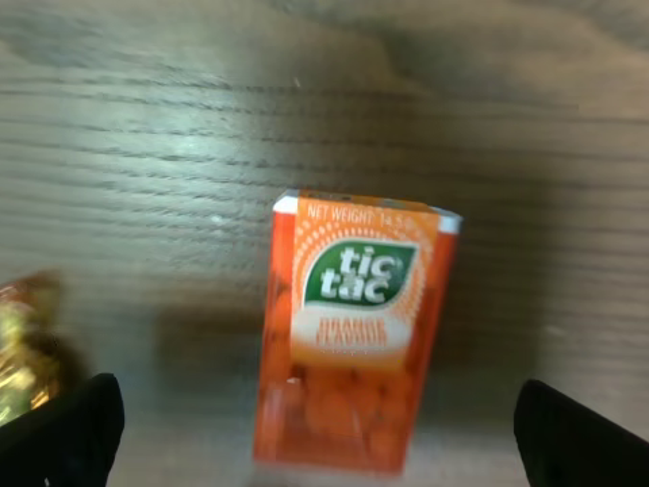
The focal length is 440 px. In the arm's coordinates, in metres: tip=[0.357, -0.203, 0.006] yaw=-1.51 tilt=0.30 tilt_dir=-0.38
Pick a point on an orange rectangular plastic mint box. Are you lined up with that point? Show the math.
Orange rectangular plastic mint box: at (353, 332)
Where the gripper would land: (310, 403)
Gap right in the picture ~ 0.009 m
Gap up in the picture ~ 0.017 m
Picture right, in the arm's axes = (cos(yaw), sin(yaw)) = (cos(-1.51), sin(-1.51)) = (0.061, -0.998)
Picture up, in the arm's axes = (-sin(yaw), cos(yaw)) = (0.998, 0.061)
Move = gap right * picture right + gap up * picture up = 0.009 * (0.061, -0.998) + 0.017 * (0.998, 0.061) = (0.018, -0.008) m
Target = tip + move = (0.357, -0.203) + (0.018, -0.008) = (0.375, -0.211) m
Distance to move = sqrt(0.018**2 + (-0.008)**2) = 0.01970 m
Lined up (within 0.02 m)? 0.01970 < 0.02, so yes
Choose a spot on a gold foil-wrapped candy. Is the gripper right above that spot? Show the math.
Gold foil-wrapped candy: at (15, 357)
Where the gripper would land: (310, 403)
Gap right in the picture ~ -0.069 m
Gap up in the picture ~ 0.008 m
Picture right, in the arm's axes = (cos(yaw), sin(yaw)) = (cos(-1.51), sin(-1.51)) = (0.061, -0.998)
Picture up, in the arm's axes = (-sin(yaw), cos(yaw)) = (0.998, 0.061)
Move = gap right * picture right + gap up * picture up = -0.069 * (0.061, -0.998) + 0.008 * (0.998, 0.061) = (0.004, 0.069) m
Target = tip + move = (0.357, -0.203) + (0.004, 0.069) = (0.361, -0.134) m
Distance to move = sqrt(0.004**2 + 0.069**2) = 0.069 m
Lined up (within 0.02 m)? 0.069 >= 0.02, so no
